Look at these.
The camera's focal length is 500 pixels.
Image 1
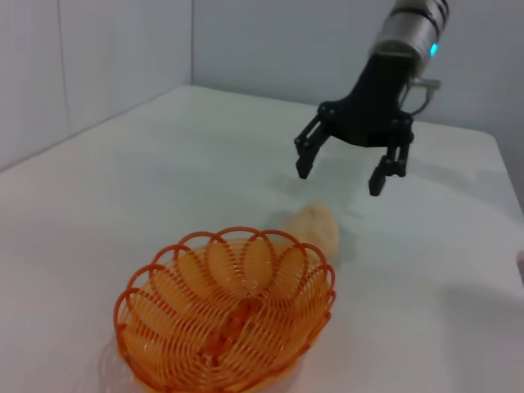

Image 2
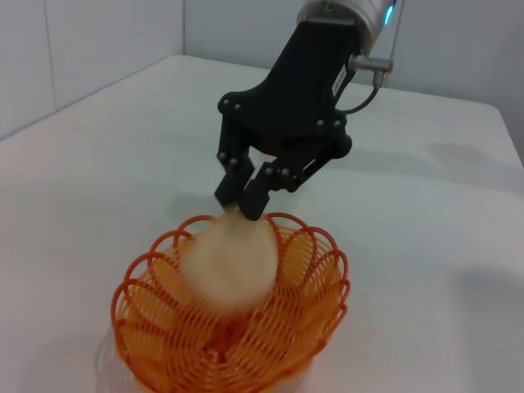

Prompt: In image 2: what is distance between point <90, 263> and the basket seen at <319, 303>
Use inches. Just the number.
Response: 7.4

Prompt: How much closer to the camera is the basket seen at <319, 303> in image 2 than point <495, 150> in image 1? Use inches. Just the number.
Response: 18.4

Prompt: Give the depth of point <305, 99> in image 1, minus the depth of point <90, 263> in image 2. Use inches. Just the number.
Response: 21.7

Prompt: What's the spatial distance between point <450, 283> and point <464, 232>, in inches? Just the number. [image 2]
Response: 3.6

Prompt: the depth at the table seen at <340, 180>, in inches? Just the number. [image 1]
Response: 25.9

